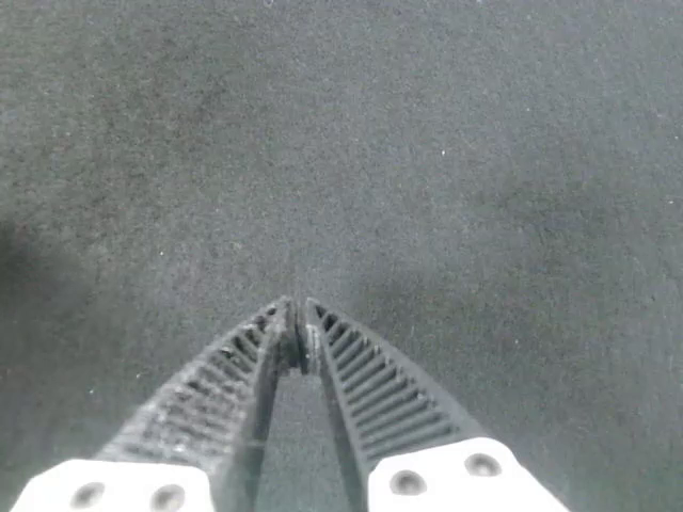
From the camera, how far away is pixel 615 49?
0.227 metres

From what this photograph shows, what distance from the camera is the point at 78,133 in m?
0.187

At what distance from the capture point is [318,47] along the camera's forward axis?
0.688ft

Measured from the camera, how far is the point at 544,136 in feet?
0.682

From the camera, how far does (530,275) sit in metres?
0.188

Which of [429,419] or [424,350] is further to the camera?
[424,350]

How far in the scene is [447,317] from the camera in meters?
0.180

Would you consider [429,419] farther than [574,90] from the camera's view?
No

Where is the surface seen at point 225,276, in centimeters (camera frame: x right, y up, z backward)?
(-4.0, -1.0, -17.6)

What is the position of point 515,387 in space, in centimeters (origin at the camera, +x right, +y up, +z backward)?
(6.5, -5.0, -17.5)

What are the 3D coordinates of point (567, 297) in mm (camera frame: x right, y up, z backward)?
(89, -18, -187)

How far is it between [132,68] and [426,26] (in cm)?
12.8

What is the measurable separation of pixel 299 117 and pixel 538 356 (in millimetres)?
131

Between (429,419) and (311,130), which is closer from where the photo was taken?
(429,419)

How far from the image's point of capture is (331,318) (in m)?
0.123

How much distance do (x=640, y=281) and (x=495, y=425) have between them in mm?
84

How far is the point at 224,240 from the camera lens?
0.180 m

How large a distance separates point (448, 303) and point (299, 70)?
0.375 feet

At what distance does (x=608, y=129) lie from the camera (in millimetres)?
212

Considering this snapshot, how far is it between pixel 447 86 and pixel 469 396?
128mm

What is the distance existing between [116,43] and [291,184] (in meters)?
0.095
